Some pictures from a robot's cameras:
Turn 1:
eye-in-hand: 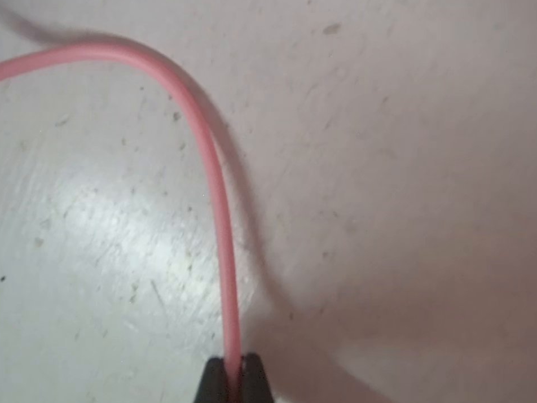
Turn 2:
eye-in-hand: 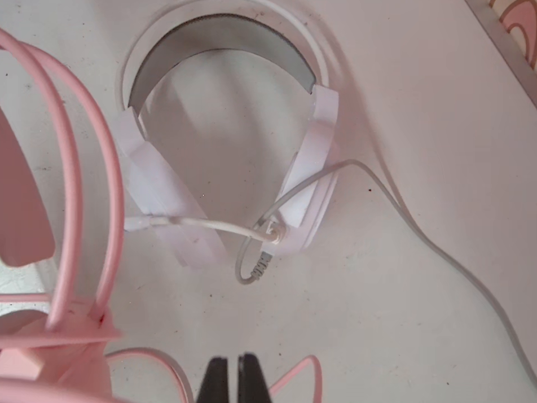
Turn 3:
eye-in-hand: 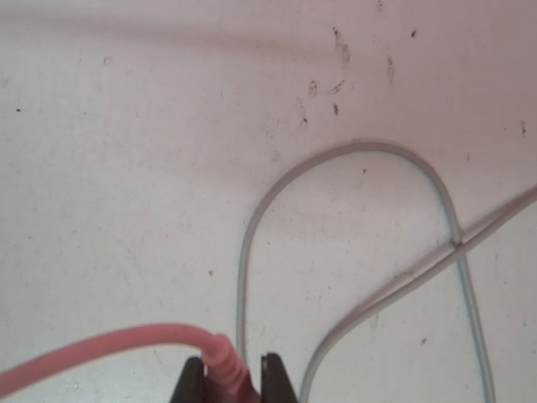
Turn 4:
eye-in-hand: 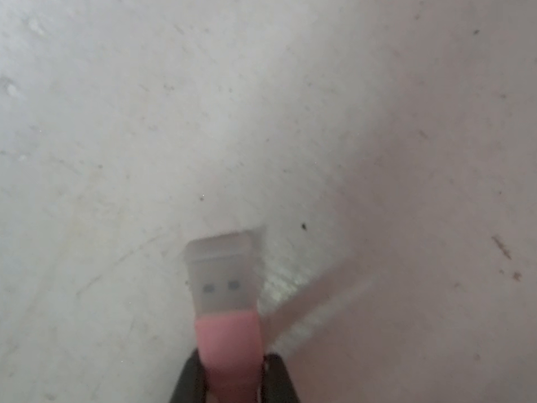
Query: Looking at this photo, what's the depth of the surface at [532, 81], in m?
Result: 0.11 meters.
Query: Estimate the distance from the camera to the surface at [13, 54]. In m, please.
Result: 0.07 meters.
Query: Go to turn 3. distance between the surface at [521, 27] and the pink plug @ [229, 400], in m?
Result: 0.22 meters.
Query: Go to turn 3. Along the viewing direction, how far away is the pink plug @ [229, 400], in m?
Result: 0.09 meters.
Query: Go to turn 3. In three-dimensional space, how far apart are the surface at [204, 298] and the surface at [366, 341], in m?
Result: 0.08 meters.
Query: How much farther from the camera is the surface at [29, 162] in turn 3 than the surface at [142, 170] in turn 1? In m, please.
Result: 0.07 meters.
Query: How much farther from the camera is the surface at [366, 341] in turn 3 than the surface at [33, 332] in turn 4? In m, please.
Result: 0.11 meters.
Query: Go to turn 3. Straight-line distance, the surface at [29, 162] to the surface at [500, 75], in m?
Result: 0.24 meters.
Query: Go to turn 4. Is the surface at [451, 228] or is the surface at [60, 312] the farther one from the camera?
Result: The surface at [451, 228].
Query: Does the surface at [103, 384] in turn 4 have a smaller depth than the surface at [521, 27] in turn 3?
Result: Yes.
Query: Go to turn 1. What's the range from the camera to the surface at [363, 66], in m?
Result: 0.09 meters.
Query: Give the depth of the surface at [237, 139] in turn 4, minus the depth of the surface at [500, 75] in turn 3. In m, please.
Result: -0.11 meters.
